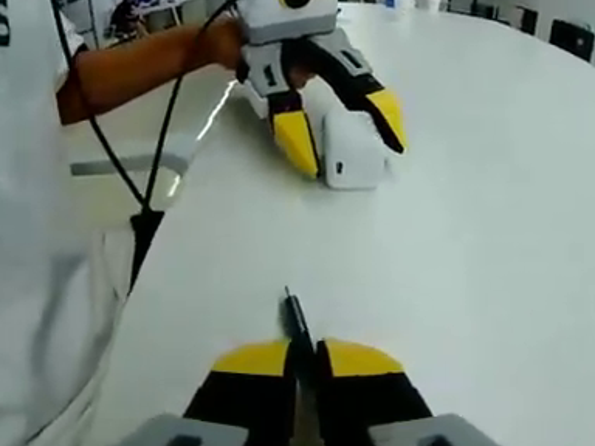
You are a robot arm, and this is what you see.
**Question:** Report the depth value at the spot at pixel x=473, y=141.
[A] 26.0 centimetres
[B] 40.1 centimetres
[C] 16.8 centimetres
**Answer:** A

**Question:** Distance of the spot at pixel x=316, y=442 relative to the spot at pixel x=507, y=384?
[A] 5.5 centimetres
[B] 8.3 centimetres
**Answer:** B

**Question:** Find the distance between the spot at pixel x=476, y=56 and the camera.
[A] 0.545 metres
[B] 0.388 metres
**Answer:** A

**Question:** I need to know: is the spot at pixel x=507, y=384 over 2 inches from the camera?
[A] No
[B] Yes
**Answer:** B

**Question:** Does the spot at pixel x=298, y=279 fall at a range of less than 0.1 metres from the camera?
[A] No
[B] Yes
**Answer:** A

